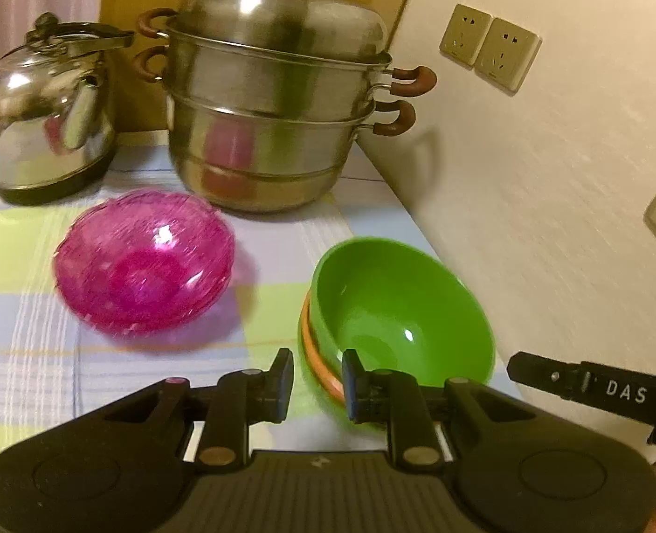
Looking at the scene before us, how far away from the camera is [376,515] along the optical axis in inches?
1.76

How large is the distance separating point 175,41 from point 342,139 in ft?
0.780

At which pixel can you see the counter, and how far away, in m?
[26,313], 0.258 m

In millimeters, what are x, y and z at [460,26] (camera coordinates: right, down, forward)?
(199, -356, 398)

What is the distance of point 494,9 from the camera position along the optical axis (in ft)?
1.111

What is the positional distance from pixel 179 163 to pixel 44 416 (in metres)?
0.334

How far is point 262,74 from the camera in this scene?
11.91 inches

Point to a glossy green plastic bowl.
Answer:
(399, 313)

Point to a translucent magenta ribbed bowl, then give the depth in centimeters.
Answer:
(147, 261), 33.8 centimeters

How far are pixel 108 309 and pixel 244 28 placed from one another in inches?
11.75

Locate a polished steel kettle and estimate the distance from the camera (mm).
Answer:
(49,117), 292 mm

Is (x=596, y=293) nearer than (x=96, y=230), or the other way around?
(x=596, y=293)

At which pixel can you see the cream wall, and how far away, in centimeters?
(539, 187), 34.3 centimeters

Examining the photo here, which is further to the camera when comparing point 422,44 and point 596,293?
point 422,44

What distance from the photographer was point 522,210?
36.9cm

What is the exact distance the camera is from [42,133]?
29.8 centimetres

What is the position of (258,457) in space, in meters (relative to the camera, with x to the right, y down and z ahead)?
(-0.013, 0.037, 0.059)

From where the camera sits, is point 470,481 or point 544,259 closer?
point 470,481

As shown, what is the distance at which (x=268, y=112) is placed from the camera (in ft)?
1.095

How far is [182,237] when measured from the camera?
0.354 metres

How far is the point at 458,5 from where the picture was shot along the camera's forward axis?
39.0 centimetres

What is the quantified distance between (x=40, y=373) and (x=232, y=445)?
0.997ft
